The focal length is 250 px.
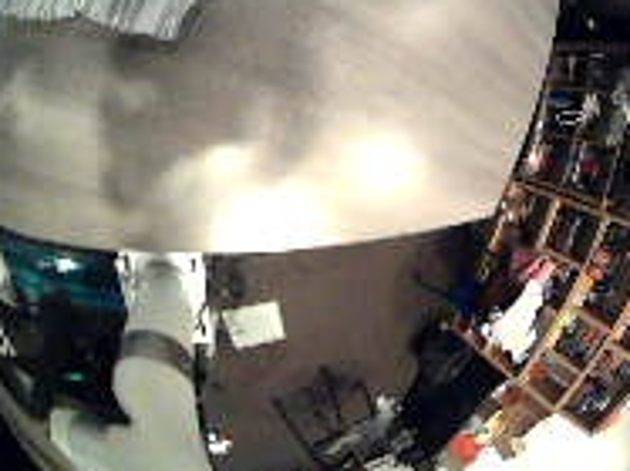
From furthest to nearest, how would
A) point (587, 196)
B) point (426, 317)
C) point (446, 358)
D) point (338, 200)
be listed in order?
point (426, 317) > point (446, 358) > point (587, 196) > point (338, 200)

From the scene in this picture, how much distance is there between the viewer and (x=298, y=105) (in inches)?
9.56

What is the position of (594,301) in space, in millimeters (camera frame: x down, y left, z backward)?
(623, -1862, -1078)

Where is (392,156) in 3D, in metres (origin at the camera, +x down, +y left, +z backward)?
(-0.099, -0.096, -0.299)

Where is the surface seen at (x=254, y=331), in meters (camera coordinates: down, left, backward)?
(0.513, 0.337, -1.386)

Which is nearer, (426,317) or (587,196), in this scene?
(587,196)

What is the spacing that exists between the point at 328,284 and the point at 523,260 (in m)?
1.075

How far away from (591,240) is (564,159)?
67.6cm

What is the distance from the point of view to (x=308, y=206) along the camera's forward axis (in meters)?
0.301

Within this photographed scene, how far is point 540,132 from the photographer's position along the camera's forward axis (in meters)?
1.239

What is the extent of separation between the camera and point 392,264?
1.534 metres

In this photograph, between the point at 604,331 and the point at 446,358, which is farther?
the point at 446,358

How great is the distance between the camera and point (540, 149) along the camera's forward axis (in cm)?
127.0

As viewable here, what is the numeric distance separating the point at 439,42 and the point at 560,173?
196.0 centimetres

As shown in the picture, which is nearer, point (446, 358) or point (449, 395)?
point (446, 358)

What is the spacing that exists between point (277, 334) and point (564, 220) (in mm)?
2099

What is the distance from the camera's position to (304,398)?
191.1 centimetres

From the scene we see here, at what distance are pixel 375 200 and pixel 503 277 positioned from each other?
125.2 centimetres

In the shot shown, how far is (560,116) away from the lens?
1123 mm

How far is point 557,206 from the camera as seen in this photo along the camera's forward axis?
120.1 cm

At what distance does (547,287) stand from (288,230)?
4.886ft

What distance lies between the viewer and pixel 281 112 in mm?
242

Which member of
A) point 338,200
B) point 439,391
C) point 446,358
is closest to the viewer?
point 338,200
